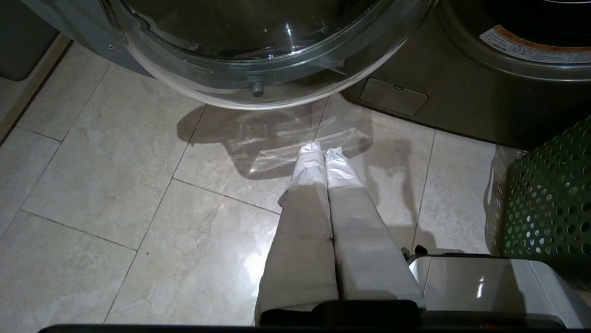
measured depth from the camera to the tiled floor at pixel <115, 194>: 83.4 cm
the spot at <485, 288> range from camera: 52.6 cm
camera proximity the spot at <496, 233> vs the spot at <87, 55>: The spot at <496, 233>
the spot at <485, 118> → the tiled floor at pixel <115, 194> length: 103.3 cm
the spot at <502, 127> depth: 81.0 cm
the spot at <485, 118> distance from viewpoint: 78.5 cm
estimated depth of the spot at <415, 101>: 80.8 cm
